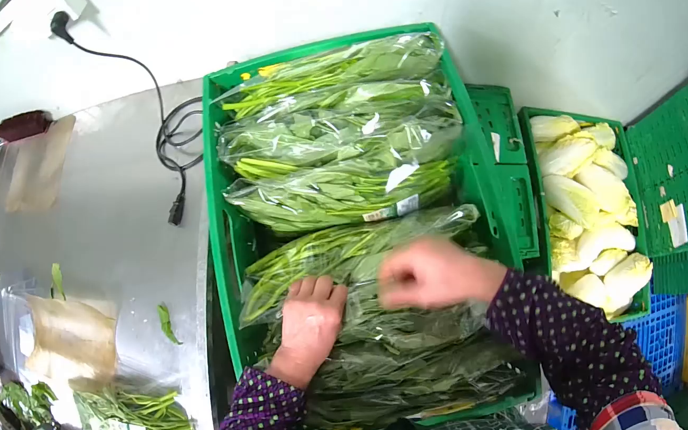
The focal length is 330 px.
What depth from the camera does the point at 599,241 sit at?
2.206ft

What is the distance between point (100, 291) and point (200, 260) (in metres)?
0.315

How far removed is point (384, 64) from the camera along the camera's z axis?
0.464 m

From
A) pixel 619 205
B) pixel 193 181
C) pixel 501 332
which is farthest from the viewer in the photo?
pixel 619 205

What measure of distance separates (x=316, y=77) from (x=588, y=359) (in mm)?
542

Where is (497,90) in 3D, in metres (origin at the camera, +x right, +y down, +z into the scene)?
(0.365, -0.300, 0.672)

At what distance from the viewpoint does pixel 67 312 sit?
1.736ft

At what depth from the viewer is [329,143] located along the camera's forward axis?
1.521ft

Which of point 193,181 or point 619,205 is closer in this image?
point 193,181

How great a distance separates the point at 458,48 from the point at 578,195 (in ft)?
1.525

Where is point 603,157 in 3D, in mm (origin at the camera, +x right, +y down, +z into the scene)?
(754, -173, 707)

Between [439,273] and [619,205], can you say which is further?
[619,205]

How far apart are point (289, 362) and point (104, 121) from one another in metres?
0.758

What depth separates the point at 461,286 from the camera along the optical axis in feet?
1.056

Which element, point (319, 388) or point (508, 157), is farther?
point (508, 157)

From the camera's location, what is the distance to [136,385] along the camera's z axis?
0.484m

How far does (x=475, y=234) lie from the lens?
1.642 feet

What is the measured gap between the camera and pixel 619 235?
676 millimetres

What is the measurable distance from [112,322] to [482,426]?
0.690 metres

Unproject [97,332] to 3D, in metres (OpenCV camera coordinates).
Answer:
(-0.547, 0.256, 0.523)

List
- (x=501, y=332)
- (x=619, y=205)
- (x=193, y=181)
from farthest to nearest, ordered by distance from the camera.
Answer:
1. (x=619, y=205)
2. (x=193, y=181)
3. (x=501, y=332)

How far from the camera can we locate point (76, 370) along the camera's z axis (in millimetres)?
472

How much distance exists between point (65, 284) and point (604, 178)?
1442 mm
